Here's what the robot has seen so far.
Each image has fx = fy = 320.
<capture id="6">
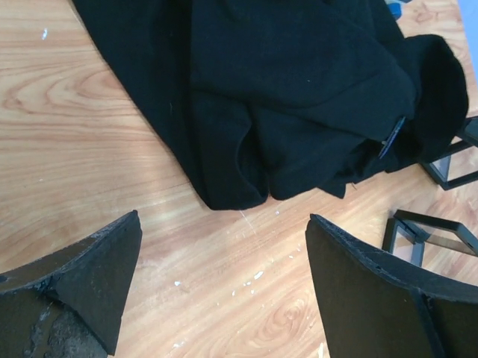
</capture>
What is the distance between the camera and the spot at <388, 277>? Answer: 8.0cm
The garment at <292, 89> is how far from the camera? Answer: 20.9cm
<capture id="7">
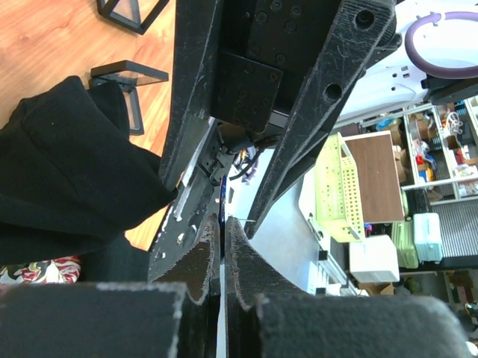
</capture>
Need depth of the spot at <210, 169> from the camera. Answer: 55.5cm
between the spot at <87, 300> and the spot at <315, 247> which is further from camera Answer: The spot at <315, 247>
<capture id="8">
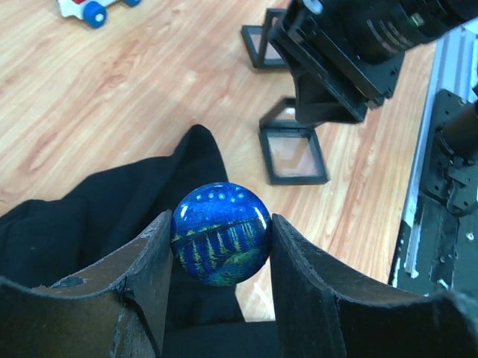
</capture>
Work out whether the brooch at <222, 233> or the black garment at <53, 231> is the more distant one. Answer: The black garment
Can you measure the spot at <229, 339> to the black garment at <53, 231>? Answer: 15.4cm
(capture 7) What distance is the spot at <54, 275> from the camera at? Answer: 25.5cm
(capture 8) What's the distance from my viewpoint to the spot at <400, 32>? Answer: 19.2cm
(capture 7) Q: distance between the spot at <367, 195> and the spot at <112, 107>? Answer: 353.8cm
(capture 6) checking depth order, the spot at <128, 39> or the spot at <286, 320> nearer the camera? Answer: The spot at <128, 39>
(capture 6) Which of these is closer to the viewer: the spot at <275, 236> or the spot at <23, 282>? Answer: The spot at <23, 282>
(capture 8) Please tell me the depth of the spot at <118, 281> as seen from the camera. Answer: 7.1cm
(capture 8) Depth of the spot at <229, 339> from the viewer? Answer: 24.0cm
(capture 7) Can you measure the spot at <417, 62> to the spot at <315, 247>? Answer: 60.9cm
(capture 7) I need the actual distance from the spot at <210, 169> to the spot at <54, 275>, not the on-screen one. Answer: 33.1cm
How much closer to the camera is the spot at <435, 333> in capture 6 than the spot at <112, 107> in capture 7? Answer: 31.3cm
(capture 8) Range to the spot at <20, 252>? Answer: 20.8cm
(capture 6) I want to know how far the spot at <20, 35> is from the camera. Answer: 17.6cm
